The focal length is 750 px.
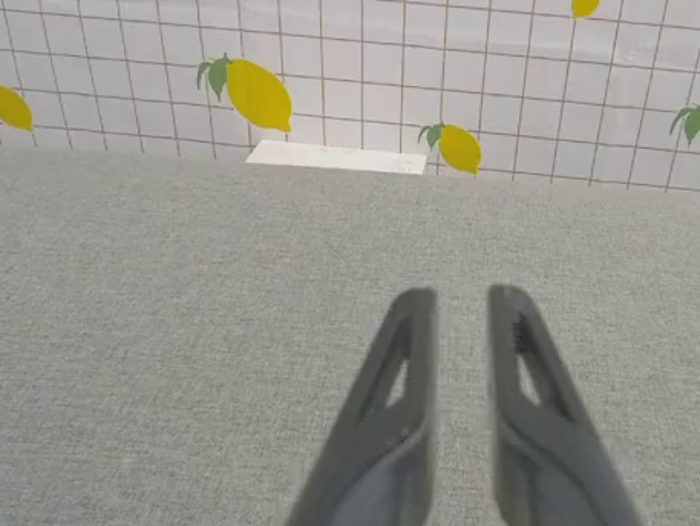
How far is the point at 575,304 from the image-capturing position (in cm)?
30.4

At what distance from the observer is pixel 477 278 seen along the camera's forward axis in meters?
0.322

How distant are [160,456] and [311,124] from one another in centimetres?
68.5

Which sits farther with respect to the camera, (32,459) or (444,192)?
(444,192)

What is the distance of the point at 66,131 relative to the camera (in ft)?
3.123

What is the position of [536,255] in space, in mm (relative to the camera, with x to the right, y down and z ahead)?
(85, -4, 338)

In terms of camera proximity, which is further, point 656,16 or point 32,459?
point 656,16

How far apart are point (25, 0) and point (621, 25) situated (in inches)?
25.53

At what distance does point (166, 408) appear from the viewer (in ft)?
0.850

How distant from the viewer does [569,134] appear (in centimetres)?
83.3

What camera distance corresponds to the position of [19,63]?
919 millimetres

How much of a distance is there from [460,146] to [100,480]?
2.278 ft

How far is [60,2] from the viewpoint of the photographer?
0.866 meters

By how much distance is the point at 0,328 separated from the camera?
11.71 inches

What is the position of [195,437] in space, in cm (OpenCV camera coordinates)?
(-4.8, 5.5, 24.8)

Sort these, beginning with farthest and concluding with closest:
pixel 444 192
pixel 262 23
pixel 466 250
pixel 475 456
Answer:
pixel 262 23 → pixel 444 192 → pixel 466 250 → pixel 475 456

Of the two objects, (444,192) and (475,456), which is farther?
(444,192)

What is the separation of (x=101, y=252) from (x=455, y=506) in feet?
0.646

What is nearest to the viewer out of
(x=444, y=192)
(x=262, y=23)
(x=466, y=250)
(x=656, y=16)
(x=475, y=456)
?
(x=475, y=456)

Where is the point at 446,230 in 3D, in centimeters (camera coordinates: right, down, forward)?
(4.6, -1.6, 35.8)

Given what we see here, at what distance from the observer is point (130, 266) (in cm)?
33.0

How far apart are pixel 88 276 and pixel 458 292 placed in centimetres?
15.2

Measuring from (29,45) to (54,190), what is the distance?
58.7 cm
